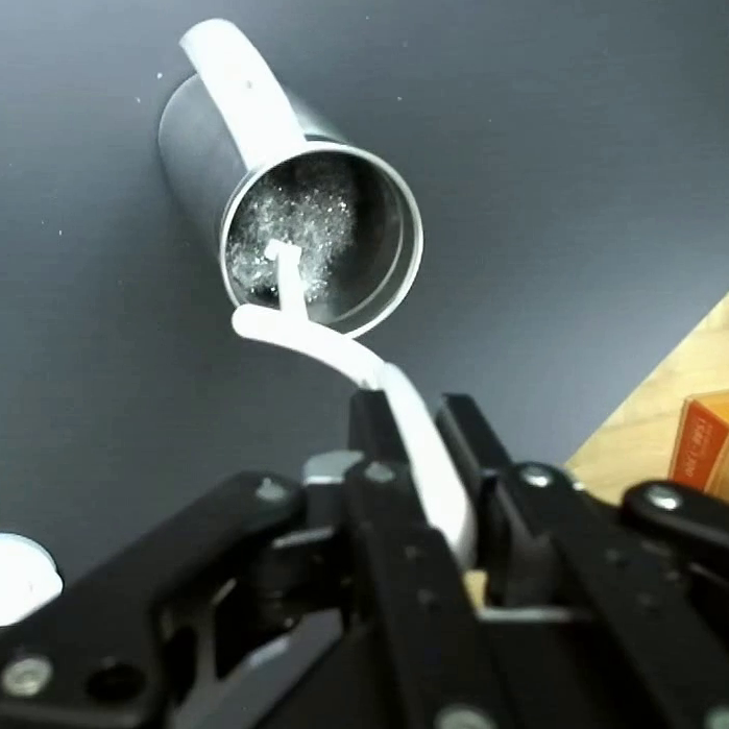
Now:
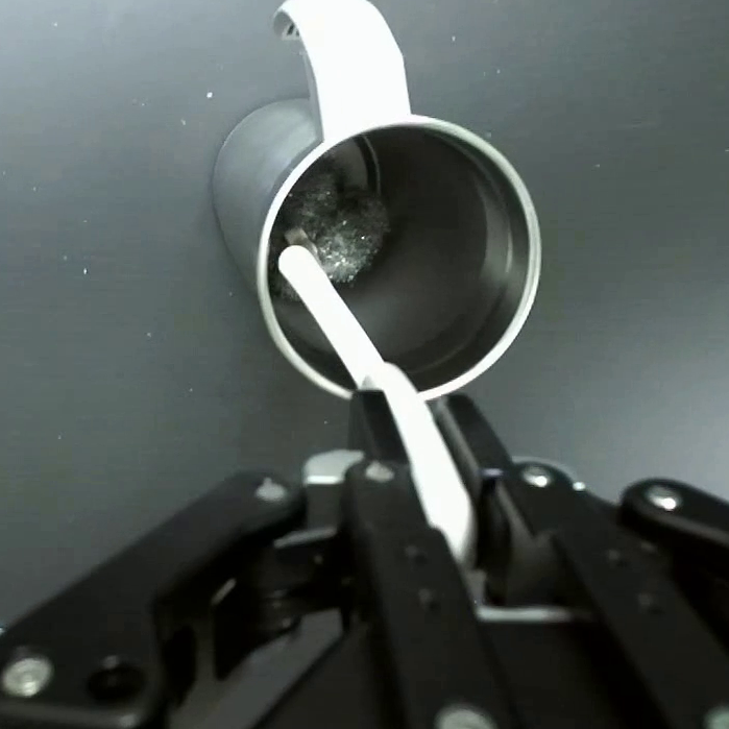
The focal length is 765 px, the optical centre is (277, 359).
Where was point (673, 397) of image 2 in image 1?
[553, 304]
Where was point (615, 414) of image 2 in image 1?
[507, 321]
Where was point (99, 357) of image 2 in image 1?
[76, 304]
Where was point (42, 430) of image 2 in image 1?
[31, 368]
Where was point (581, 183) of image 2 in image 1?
[474, 133]
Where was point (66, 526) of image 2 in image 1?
[58, 446]
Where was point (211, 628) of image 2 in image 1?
on the gripper
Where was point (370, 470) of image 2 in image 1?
on the gripper
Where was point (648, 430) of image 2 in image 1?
[533, 332]
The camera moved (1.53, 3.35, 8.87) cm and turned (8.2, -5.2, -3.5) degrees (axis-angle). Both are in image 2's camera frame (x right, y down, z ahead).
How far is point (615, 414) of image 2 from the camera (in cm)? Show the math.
Match in image 1: (507, 321)
Lens distortion: small
Without the rotation = (507, 321) rotated by (-8.2, 5.2, 3.5) degrees = (585, 448)
Shift in y = 448 - 414 = 34 px
Pixels from centre = 448 - 359 = 89 px
Depth = (focal length · move down - pixels from centre · move ahead) / shift = (765 · 3.35 - 89 · 8.87) / 34 = (2562.75 - 789.43) / 34 = 1773.32 / 34 = 52.2 cm
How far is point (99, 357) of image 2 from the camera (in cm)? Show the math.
Match in image 1: (76, 304)
Lens distortion: small
Without the rotation = (76, 304) rotated by (-8.2, 5.2, 3.5) degrees = (149, 404)
Shift in x = 149 - 99 = 50 px
Pixels from centre = 149 - 277 = -128 px
Depth = (focal length · move right - pixels from centre · move ahead) / shift = (765 · 1.53 - (-128) · 8.87) / 50 = (1170.45 - (-1135.36)) / 50 = 2305.81 / 50 = 46.1 cm
